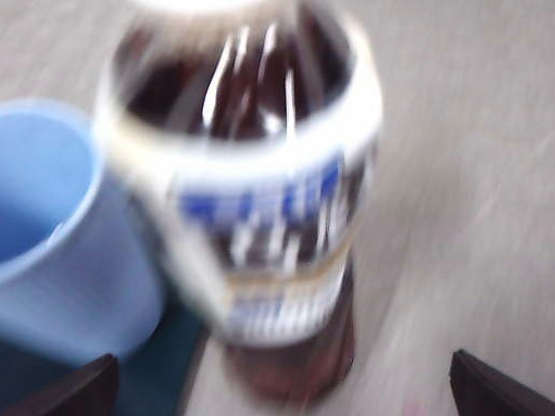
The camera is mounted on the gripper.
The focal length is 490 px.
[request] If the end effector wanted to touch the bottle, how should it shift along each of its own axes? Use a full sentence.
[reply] Using the gripper's own axes, the move from the fingertips to the bottle is 9 millimeters to the left, 64 millimeters up and 16 millimeters back.
